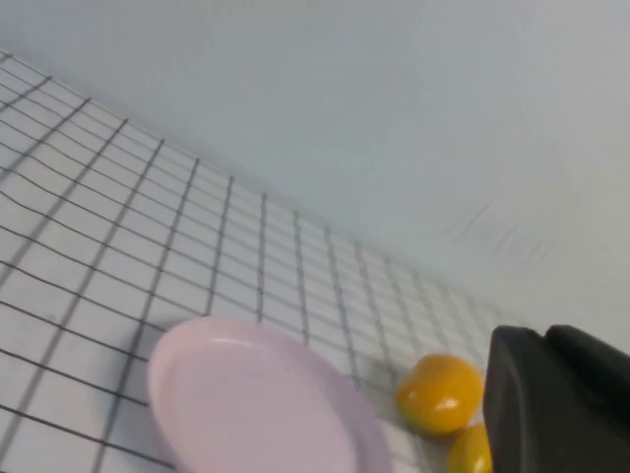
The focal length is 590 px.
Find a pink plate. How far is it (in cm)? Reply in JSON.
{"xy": [246, 401], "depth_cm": 42.9}
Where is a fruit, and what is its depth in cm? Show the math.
Position in the image: (438, 399)
Edge pixels: (415, 428), (466, 361)
Size in pixels = √((466 - 415)² + (428 - 361)²) = 84 px
Physical size ≈ 7.5 cm
Distance from the camera = focal length × physical size / size in pixels = 590 × 7.5 / 84 = 52.7 cm
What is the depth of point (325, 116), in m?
0.74
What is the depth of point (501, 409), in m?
0.11
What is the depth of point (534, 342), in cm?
10.1
